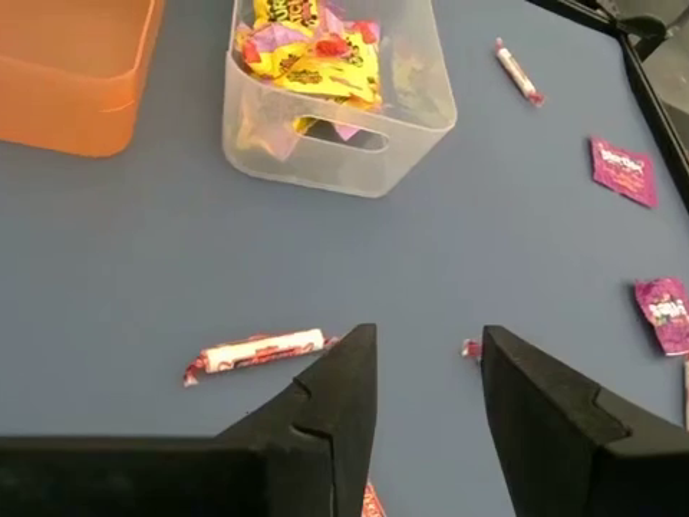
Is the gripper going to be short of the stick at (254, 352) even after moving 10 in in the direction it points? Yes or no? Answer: no
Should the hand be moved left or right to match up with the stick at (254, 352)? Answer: left
